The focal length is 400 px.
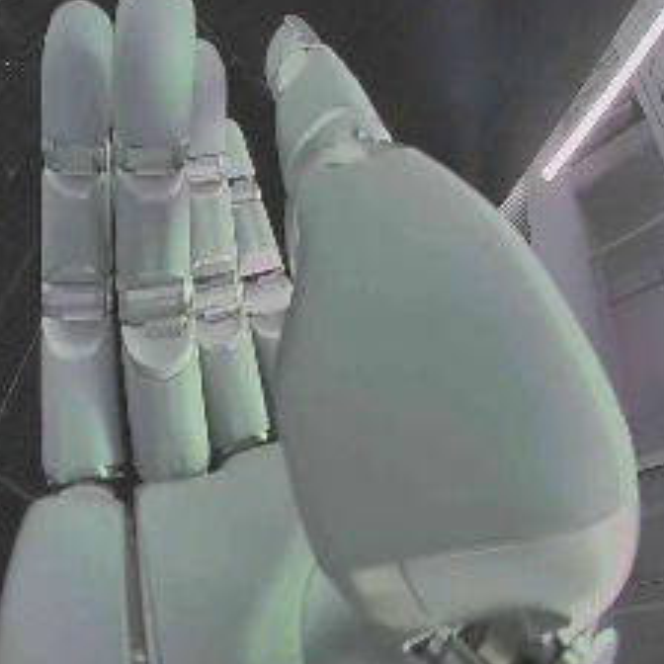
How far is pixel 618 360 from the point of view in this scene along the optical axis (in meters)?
2.276

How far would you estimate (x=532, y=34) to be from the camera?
816mm

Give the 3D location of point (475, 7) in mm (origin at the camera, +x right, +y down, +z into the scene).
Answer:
(351, -604, 773)

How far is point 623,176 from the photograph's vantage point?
2.361 meters

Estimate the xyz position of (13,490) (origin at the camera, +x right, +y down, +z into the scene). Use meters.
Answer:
(-0.541, 0.256, 0.571)

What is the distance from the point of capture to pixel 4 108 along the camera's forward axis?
0.530 meters

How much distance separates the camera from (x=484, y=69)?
896 millimetres

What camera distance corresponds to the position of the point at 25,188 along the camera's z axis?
0.576 m

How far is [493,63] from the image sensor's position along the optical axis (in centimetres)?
88.4

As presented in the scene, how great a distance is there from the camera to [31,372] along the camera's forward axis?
60.1cm

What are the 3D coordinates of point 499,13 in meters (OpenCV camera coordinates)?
(0.418, -0.601, 0.780)

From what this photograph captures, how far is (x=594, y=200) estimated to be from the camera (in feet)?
8.529
